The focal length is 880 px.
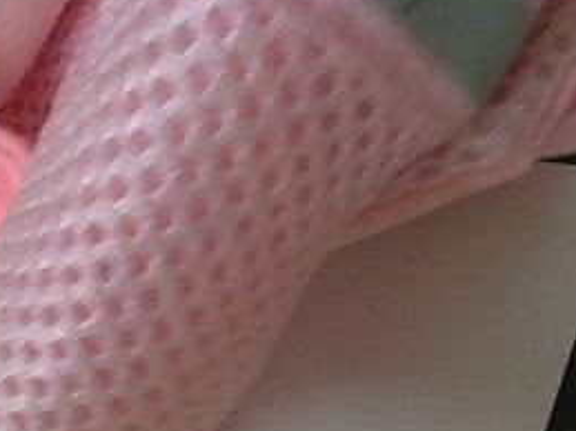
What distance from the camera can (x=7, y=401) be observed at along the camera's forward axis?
0.264ft

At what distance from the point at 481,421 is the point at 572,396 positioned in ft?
0.038

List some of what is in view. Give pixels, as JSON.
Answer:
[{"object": "mesh side pocket", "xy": [176, 332]}]

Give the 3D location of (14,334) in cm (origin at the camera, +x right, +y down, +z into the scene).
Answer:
(-2.6, 1.1, 8.0)

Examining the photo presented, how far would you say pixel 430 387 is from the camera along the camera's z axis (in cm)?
11.3

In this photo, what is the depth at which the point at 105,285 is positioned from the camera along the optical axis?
0.078 meters

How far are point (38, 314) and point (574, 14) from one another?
0.065m

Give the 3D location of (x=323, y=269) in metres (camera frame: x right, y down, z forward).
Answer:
(0.005, 0.008, 0.131)

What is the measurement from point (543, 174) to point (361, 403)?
38 mm

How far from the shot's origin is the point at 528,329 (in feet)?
0.349

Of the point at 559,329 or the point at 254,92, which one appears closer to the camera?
the point at 254,92

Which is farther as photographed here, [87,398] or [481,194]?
[481,194]

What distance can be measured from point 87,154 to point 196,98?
0.011 m

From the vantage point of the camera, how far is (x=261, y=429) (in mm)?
129

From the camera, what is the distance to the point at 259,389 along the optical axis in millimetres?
132

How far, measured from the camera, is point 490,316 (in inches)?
4.35

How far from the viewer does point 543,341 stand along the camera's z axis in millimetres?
105
